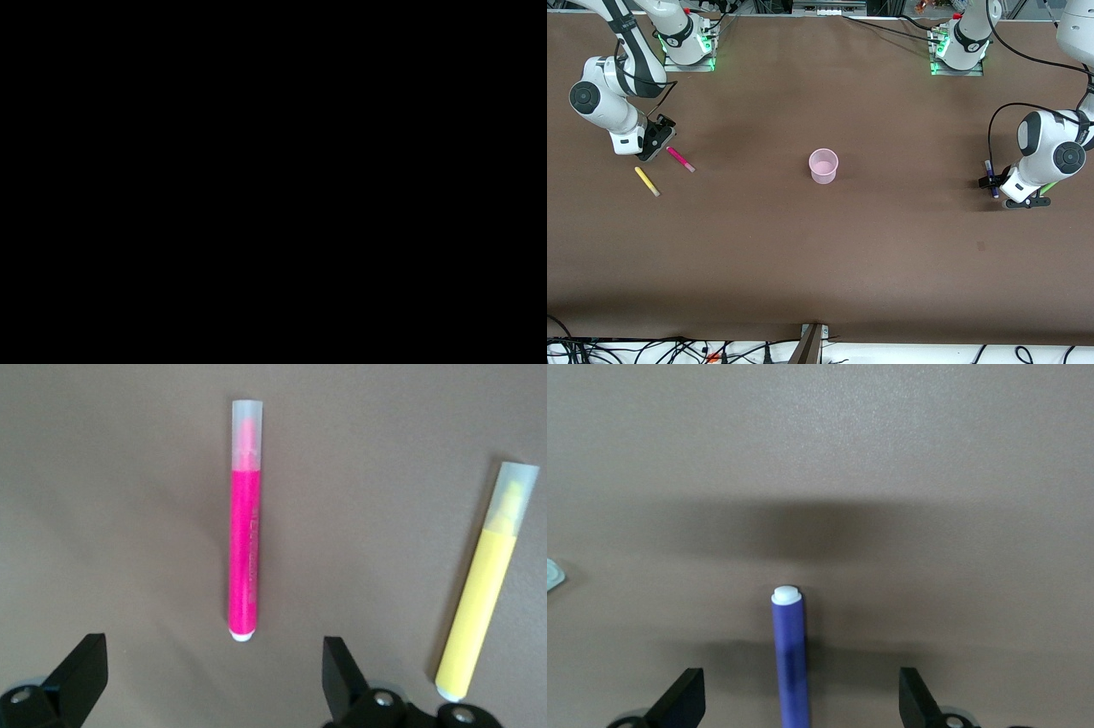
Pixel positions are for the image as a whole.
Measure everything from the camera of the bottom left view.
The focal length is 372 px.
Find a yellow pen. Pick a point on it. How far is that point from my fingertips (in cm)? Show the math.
Where the fingertips would meet: at (218, 648), depth ≈ 16.4 cm
Yellow pen: at (485, 599), depth ≈ 18.9 cm
Ahead = object depth - fingertip depth = 18.9 - 16.4 = 2.5 cm
Right of the fingertips ≈ 13.6 cm
Down from the fingertips ≈ -1.5 cm
Straight-line distance = √(ahead² + right² + down²) = √(2.5² + 13.6² + (-1.5)²) = 13.9 cm
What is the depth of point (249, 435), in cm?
18.9
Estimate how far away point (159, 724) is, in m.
0.241
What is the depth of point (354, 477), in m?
0.194
